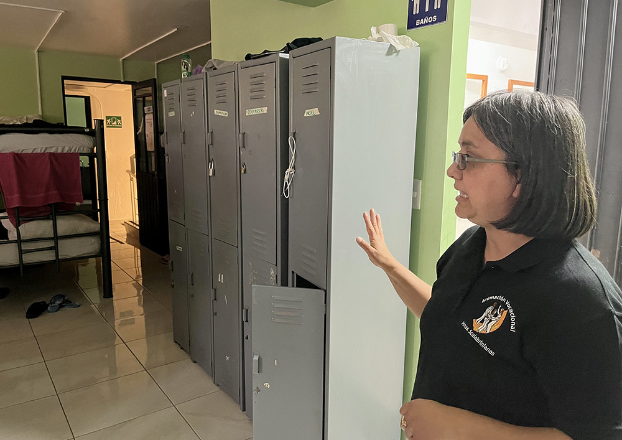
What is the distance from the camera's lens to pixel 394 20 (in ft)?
7.35

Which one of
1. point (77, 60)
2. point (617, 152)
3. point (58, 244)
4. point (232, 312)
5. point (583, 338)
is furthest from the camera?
point (77, 60)

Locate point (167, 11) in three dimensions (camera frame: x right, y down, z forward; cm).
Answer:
(-139, -202, 444)

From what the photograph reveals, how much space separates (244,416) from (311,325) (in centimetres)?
108

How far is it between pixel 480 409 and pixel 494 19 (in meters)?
2.45

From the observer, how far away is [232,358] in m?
2.83

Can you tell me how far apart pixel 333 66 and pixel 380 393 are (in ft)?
4.88

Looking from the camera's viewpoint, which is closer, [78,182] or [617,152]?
[617,152]

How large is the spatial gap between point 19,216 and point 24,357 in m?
1.45

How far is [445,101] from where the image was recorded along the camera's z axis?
2.02 meters

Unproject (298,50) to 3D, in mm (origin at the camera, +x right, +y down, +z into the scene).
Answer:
(-57, -758, 2039)

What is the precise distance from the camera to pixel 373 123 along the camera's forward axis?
1947 millimetres

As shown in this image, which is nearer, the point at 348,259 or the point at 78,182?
the point at 348,259

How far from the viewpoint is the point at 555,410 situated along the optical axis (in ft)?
2.72

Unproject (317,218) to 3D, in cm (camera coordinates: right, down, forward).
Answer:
(3, -1, 200)

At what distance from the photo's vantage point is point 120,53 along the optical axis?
21.7 feet

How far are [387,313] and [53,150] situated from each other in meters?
3.76

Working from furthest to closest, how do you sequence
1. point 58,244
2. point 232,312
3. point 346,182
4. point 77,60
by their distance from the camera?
point 77,60 > point 58,244 > point 232,312 > point 346,182

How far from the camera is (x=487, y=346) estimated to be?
94cm

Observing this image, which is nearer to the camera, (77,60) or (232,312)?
(232,312)

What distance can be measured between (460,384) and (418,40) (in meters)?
1.65

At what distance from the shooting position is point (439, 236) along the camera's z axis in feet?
6.93

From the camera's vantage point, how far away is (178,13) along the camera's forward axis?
4.51 m
